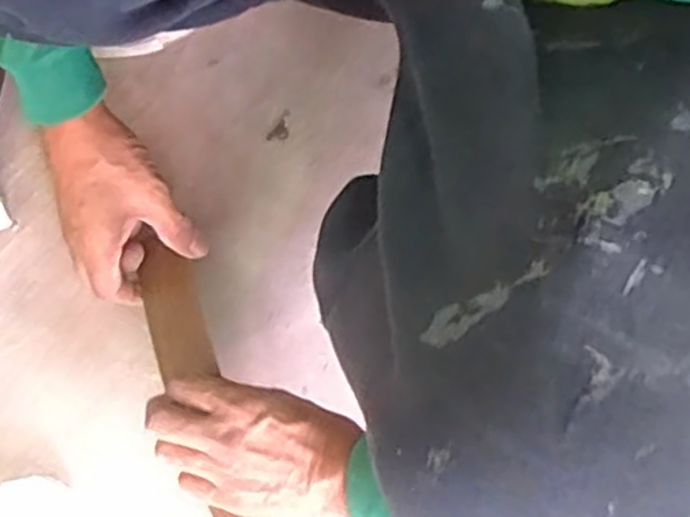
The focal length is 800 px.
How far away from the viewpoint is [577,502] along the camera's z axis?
0.875 ft

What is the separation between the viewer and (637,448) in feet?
0.881

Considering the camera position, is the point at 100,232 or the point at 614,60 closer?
the point at 614,60

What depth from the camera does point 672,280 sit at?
280 millimetres

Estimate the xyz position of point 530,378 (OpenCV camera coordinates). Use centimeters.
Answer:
(5.6, 3.8, 27.4)

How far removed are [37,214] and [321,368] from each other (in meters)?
0.262

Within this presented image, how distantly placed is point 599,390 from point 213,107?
475 mm

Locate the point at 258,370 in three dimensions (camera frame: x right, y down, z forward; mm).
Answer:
(-70, 88, 633)

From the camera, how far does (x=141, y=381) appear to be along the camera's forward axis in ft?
2.044

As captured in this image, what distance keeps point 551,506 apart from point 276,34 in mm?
524

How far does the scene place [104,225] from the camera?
0.540 m

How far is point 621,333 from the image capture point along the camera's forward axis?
275mm

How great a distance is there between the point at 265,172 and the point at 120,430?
0.240 metres

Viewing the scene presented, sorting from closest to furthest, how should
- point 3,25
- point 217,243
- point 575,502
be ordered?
point 575,502 → point 3,25 → point 217,243

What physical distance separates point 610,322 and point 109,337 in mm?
440

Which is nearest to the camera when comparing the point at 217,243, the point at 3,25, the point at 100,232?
the point at 3,25

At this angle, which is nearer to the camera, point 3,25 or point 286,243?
point 3,25

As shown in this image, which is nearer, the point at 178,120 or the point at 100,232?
the point at 100,232

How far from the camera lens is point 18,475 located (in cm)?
57.9

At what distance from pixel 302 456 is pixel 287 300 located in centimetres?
17.1

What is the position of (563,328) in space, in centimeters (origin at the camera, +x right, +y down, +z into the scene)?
(6.6, 2.2, 27.5)

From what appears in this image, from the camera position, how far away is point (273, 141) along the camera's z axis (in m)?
0.675

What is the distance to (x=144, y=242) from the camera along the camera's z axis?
600 mm
